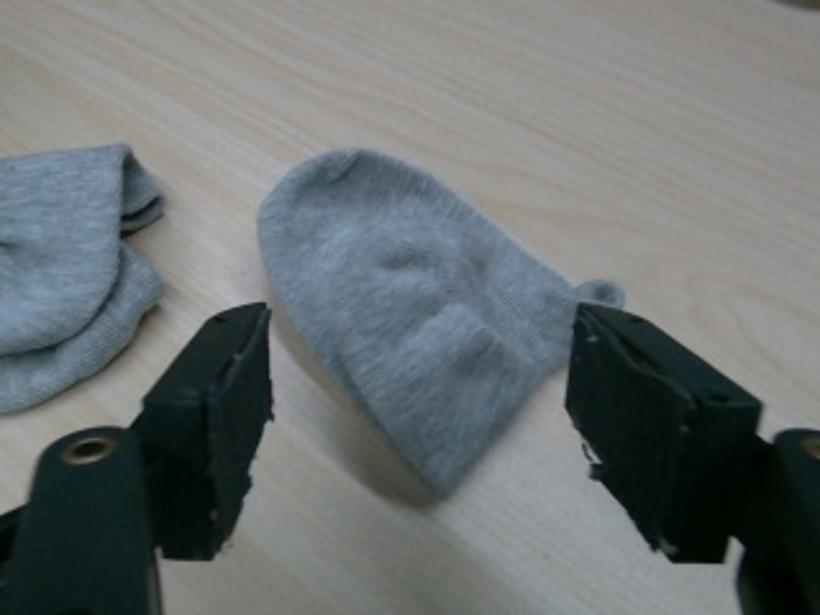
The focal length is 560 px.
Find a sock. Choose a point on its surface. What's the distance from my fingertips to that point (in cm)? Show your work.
Where the fingertips would meet: pixel (414, 339), depth ≈ 11.2 cm
Sock: pixel (429, 313), depth ≈ 13.9 cm
Ahead = object depth − fingertip depth = 13.9 − 11.2 = 2.7 cm
Right of the fingertips ≈ 0.6 cm
Down from the fingertips ≈ -0.5 cm
Straight-line distance = √(ahead² + right² + down²) = √(2.7² + 0.6² + (-0.5)²) = 2.8 cm
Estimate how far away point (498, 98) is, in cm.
24.1
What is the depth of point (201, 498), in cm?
6.9
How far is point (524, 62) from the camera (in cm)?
25.9
